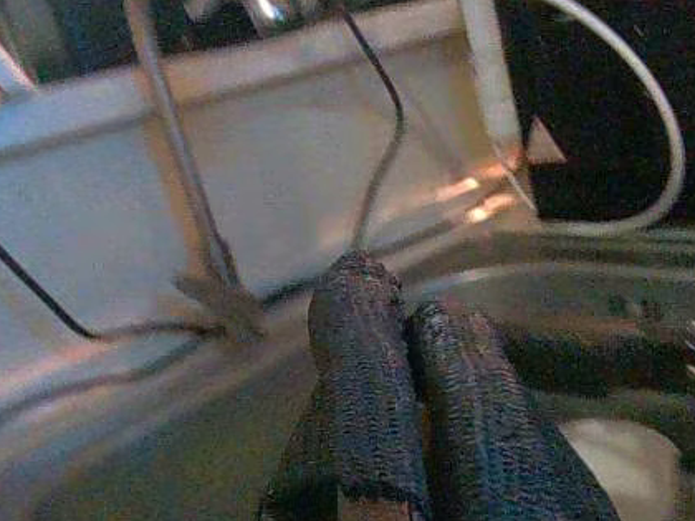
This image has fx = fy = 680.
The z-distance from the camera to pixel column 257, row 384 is 54cm.
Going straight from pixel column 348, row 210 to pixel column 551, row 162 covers 21cm.
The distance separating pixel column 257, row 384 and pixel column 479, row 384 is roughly 48cm.
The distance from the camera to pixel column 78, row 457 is 46cm.
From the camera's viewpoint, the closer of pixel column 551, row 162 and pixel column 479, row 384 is pixel column 479, row 384.
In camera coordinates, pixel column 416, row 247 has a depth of 71cm.
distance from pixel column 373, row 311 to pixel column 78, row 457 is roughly 44cm
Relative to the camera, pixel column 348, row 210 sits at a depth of 70cm.
